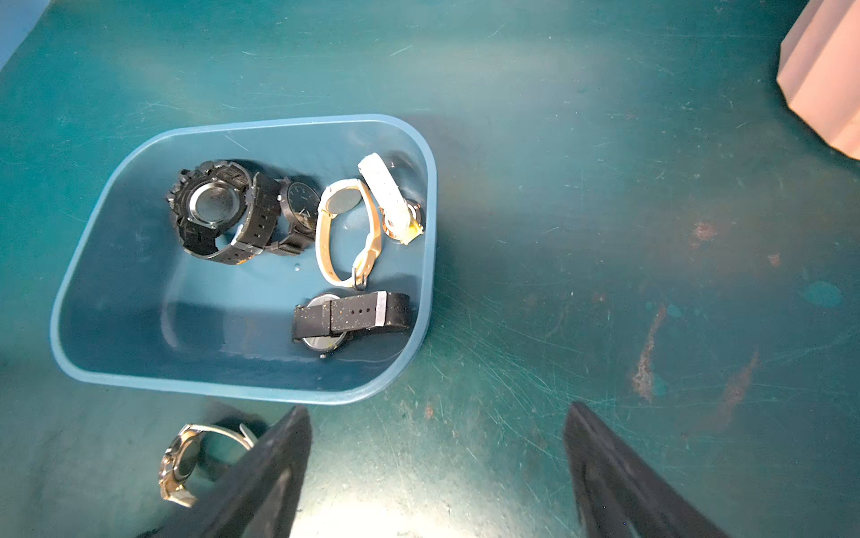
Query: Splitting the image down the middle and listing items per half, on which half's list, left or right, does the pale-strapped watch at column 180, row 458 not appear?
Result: right
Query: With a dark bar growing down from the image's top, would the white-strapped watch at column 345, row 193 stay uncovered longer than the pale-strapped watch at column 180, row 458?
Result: no
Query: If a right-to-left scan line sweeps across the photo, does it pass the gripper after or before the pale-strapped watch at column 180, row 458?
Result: before
